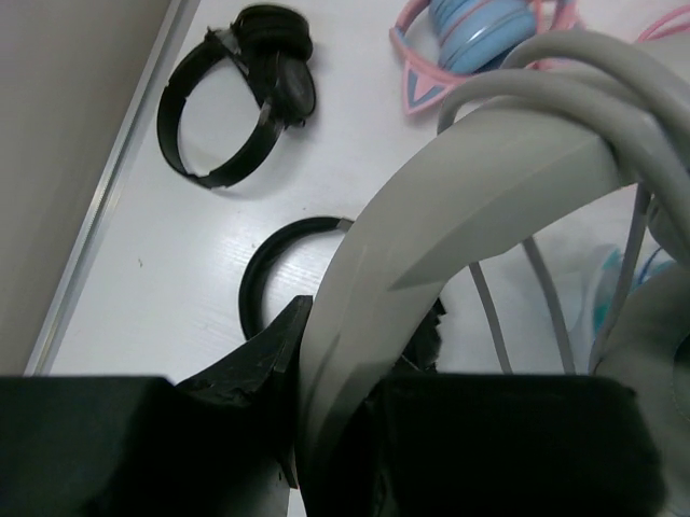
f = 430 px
What's the camera depth reading for the spot at (295, 223)? No need to be exact.
38cm
Can you tell if the spot at (97, 107) is more than 100cm away from the camera? True or false?
False
What's the distance to the spot at (568, 249) from the camera position? No need to be exact.
40cm
How far away does the spot at (327, 396) sit from the point where this was shot? No need to be exact.
8cm
Where along the depth axis is the spot at (491, 282), counting from the camera? No need to be exact.
40cm
Estimate the camera's range to the spot at (207, 128). No need to be exact.
43cm
